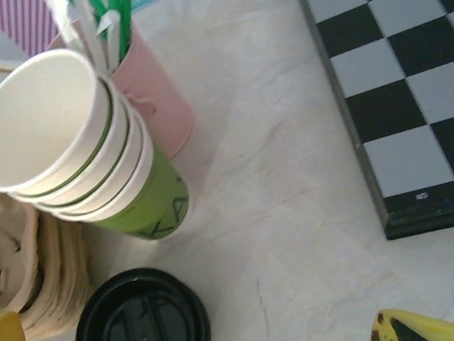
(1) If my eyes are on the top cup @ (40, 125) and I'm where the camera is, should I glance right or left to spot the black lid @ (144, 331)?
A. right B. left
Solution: A
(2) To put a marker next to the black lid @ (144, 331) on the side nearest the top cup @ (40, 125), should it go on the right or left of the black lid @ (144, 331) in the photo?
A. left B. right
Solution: A
